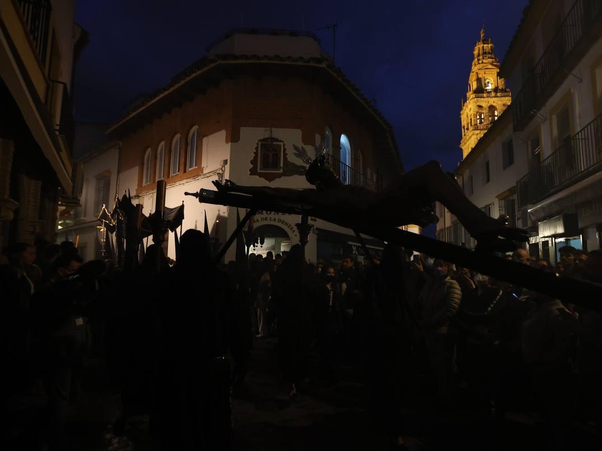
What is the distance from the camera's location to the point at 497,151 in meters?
20.1

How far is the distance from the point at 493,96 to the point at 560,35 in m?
41.1

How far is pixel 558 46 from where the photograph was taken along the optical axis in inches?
467

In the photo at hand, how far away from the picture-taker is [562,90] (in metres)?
12.0

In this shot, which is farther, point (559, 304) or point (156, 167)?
point (156, 167)

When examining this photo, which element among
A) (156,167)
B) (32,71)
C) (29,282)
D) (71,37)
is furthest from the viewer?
(156,167)

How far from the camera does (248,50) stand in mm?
16793

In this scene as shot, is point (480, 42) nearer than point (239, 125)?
No

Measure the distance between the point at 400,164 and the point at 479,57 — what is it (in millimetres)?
34553

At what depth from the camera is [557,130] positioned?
41.6 ft

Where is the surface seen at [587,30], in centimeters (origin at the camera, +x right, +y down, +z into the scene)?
(725, -495, 938)

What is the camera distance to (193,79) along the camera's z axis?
17.0 metres

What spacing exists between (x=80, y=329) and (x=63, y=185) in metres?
6.74

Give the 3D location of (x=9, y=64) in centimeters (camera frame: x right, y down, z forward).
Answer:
(-331, -184, 464)

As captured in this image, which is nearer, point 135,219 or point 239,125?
point 135,219

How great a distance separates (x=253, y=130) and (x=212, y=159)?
7.01 ft

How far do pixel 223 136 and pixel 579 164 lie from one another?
12712 mm

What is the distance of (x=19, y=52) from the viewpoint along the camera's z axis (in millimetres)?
6727

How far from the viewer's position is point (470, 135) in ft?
155

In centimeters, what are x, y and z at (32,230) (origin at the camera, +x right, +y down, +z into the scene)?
(-650, 14, 973)

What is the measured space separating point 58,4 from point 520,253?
12.5 meters

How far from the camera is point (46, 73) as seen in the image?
30.7 feet

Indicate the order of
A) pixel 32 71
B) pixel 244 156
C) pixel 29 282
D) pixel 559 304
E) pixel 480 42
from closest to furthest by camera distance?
pixel 559 304 < pixel 29 282 < pixel 32 71 < pixel 244 156 < pixel 480 42
